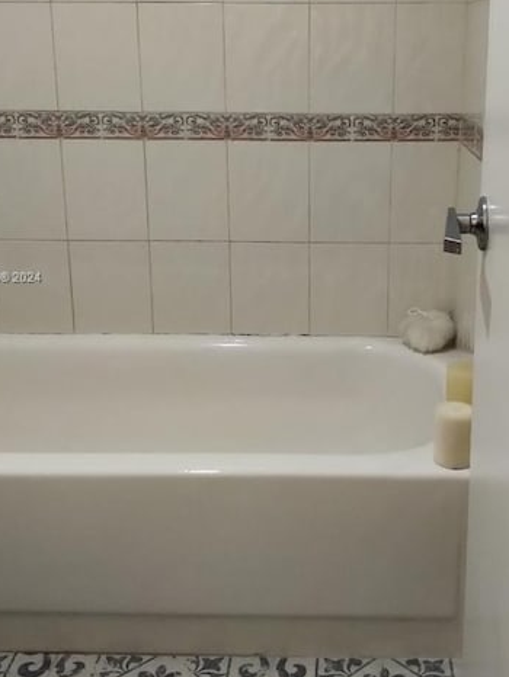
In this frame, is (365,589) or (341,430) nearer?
(365,589)

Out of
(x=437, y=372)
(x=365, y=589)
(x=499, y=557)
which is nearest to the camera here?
(x=499, y=557)

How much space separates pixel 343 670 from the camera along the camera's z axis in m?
1.85

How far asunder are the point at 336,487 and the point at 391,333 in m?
0.79

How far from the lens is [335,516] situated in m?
1.76

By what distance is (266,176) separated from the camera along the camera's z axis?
233 cm

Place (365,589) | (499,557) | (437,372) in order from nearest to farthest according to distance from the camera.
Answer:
(499,557)
(365,589)
(437,372)

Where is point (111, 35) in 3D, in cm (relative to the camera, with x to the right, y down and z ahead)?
(-37, -79, 225)

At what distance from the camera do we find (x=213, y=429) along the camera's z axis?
247 cm

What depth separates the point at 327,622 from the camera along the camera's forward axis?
187 cm

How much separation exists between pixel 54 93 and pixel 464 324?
123 cm

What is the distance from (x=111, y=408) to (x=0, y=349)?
1.13ft

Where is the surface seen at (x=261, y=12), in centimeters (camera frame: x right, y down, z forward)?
(2, -84, 219)

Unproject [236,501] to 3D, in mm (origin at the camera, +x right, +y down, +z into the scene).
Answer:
(-34, 324, 1777)

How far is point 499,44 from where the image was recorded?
3.26 feet

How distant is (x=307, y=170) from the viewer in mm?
2312

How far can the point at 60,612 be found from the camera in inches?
75.0

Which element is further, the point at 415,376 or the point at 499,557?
the point at 415,376

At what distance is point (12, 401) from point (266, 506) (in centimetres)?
104

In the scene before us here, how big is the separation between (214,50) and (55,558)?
4.24 feet

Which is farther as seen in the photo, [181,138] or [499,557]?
[181,138]

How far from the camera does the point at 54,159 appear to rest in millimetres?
2368

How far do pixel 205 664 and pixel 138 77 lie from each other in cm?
143
